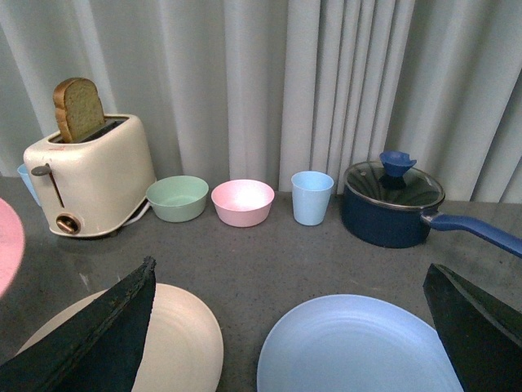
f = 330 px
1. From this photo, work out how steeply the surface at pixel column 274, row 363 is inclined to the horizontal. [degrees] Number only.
40
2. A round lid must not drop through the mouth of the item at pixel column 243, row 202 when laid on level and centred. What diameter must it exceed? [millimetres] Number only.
105
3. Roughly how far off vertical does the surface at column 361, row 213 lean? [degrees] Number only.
5
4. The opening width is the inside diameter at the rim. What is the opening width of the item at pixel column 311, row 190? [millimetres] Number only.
72
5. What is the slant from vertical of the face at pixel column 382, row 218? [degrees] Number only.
5
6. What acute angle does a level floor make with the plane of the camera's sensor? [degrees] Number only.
60
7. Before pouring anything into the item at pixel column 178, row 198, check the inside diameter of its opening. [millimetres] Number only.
114
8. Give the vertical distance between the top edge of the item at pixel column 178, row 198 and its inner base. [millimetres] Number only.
37
